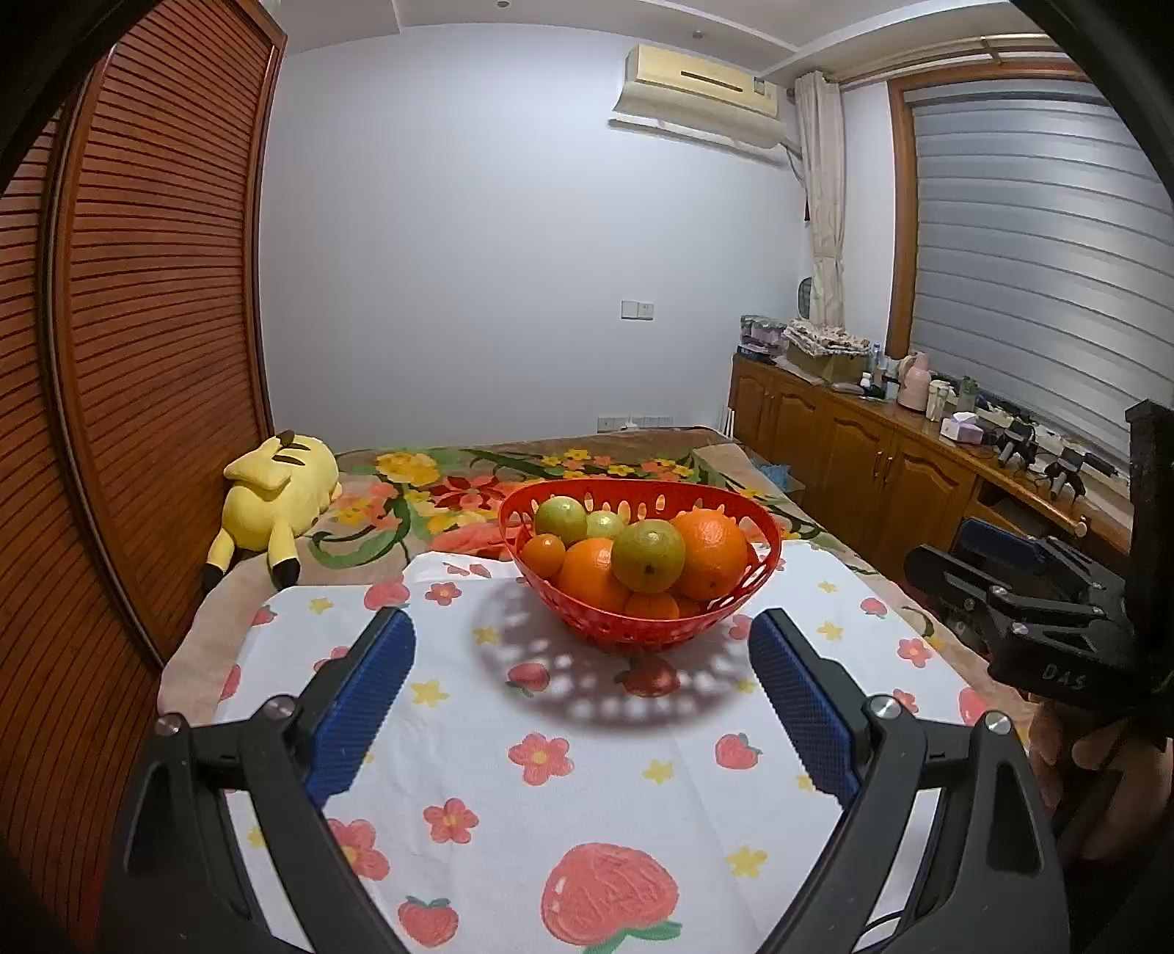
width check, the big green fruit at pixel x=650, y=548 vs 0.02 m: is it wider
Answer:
yes
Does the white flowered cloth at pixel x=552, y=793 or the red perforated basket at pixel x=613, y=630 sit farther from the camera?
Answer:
red perforated basket
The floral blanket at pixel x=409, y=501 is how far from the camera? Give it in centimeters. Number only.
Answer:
115.3
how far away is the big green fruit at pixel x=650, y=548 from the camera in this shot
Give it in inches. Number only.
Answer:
12.8
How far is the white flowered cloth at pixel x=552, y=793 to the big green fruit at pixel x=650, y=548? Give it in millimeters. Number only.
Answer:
189
